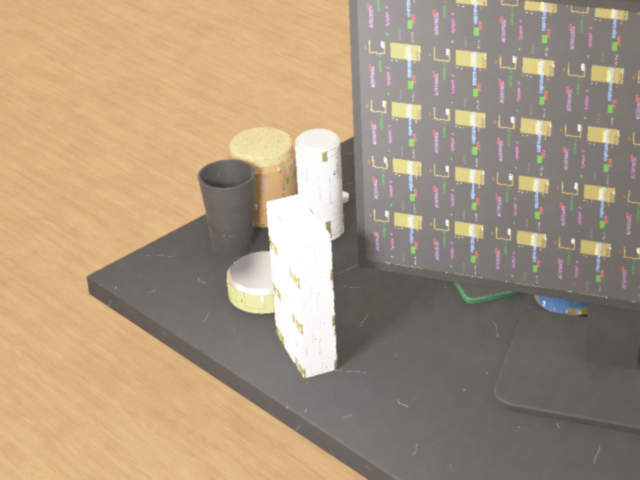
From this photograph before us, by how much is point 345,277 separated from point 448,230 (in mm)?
242

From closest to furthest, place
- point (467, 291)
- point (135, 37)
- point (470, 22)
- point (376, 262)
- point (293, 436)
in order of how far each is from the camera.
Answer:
point (470, 22)
point (376, 262)
point (467, 291)
point (293, 436)
point (135, 37)

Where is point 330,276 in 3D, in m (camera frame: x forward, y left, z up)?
(1.564, -0.011, -0.038)

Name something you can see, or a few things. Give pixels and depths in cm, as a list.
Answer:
- box (302, 285): 155.7 cm
- can (321, 177): 178.3 cm

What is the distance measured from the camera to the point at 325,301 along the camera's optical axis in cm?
157.9

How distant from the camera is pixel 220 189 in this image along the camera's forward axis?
1757 mm

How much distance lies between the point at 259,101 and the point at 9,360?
109.7cm

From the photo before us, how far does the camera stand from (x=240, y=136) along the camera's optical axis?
1860mm

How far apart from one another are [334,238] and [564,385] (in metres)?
0.383

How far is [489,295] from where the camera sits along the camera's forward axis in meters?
1.721

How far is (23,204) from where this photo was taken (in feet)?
11.041

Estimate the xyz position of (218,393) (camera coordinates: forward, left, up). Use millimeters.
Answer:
(2783, 187, -283)

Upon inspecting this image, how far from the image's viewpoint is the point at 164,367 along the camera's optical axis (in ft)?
9.366

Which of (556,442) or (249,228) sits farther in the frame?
(249,228)

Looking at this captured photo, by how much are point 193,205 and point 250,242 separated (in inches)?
59.80

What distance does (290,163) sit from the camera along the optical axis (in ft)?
6.031

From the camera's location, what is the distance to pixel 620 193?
147.3cm

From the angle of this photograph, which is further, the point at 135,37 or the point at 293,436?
the point at 135,37
